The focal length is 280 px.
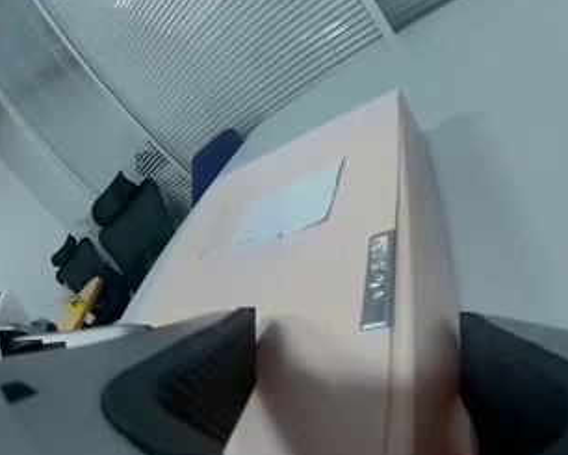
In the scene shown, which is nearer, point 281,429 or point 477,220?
point 281,429

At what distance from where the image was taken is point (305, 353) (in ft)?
0.327

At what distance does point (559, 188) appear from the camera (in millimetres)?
100

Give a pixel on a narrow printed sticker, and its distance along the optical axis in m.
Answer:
(377, 277), 0.097 m

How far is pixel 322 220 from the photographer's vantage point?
128 mm

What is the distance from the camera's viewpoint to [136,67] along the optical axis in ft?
3.179

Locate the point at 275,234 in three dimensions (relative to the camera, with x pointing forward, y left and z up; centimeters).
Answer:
(14.4, 0.4, -0.4)

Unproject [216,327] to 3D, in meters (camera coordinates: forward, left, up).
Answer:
(0.088, 0.021, -0.031)

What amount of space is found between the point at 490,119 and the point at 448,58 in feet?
0.632

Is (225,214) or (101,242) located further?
(101,242)

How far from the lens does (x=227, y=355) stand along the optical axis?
0.286 feet

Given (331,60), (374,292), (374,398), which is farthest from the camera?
(331,60)

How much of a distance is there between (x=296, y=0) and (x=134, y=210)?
1.280 m

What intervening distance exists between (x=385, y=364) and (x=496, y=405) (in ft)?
0.113

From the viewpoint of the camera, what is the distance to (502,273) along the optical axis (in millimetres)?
108

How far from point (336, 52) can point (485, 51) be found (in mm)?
572

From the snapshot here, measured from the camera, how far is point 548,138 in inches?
4.64

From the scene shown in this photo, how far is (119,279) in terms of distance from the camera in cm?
176.4
